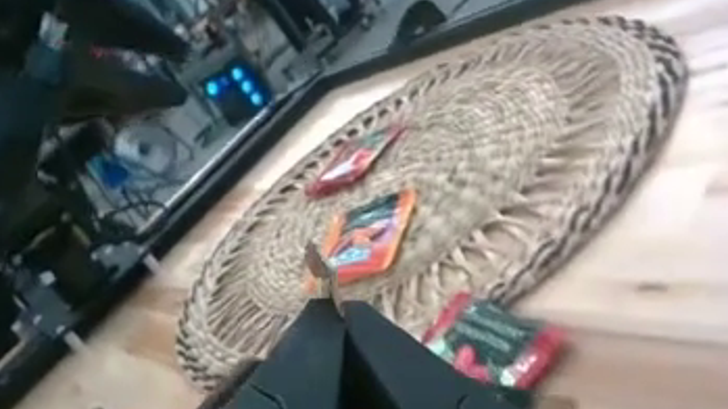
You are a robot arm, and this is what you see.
For the log: distance between the point at (144, 305) and the point at (510, 387) in inches? Digits only.

16.1

Determine whether the point at (144, 305) is positioned at a distance of less than 10 inches from the camera. (Y/N)

N

how far past the point at (510, 387) is the point at (78, 167), depth-wise
In inches, please. Digits only.

30.0

What distance is the point at (90, 218) from the camera at in inches? Digits only.

26.3

From the camera's point of view, is the point at (720, 382) or the point at (261, 399) farther away?

point at (720, 382)

What is the distance between the camera and the point at (280, 28) in inches? Digits only.

193.8

